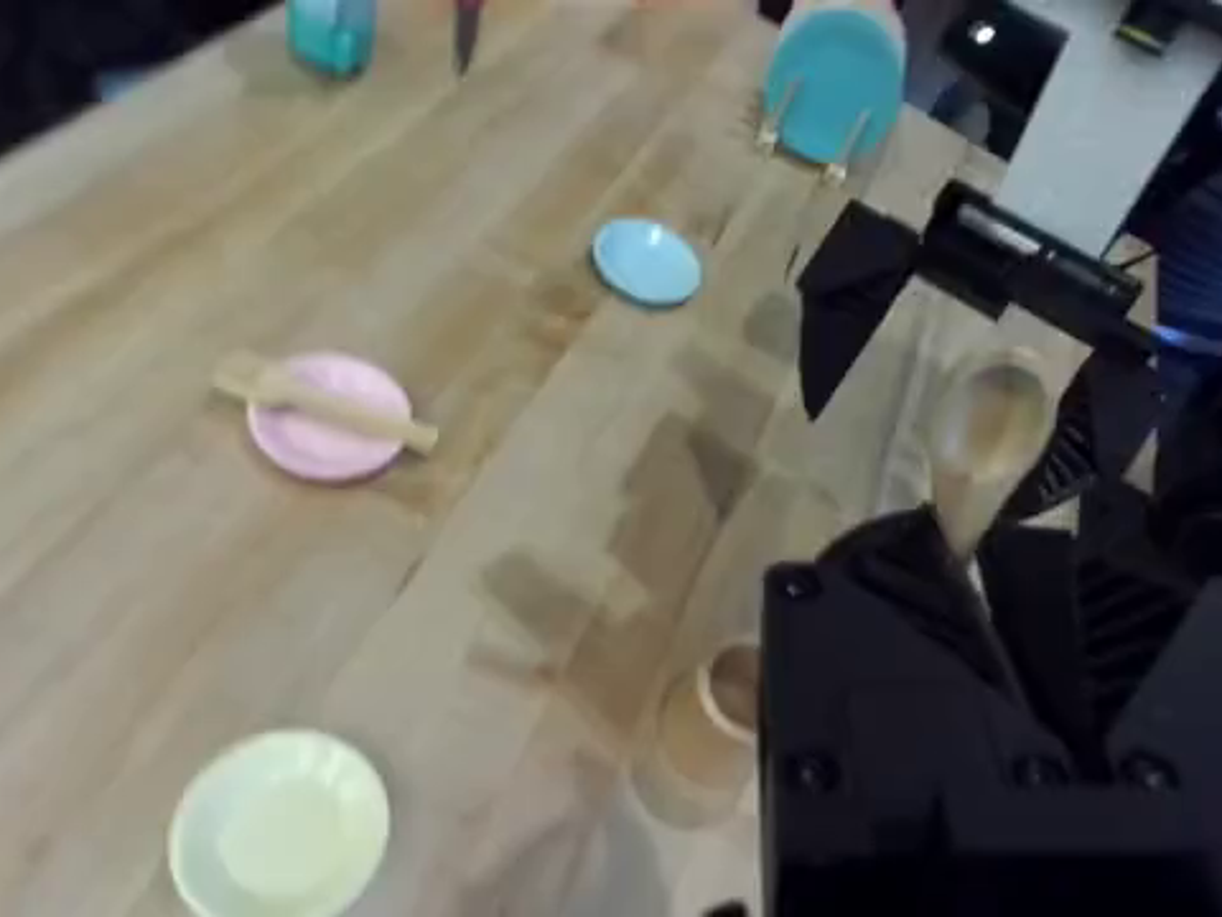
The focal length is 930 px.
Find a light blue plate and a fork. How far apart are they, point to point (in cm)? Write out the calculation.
Light blue plate: pixel (645, 261), depth ≈ 66.8 cm
Fork: pixel (322, 406), depth ≈ 48.8 cm
Difference in the image plane ≈ 19.0 cm
Depth difference = 66.8 - 48.8 = 18.0 cm
Total distance = √(difference in the image plane² + depth difference²) = √(19.0² + 18.0²) = 26.2 cm
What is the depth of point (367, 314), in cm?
55.3
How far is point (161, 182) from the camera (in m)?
0.550
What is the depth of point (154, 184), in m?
0.546
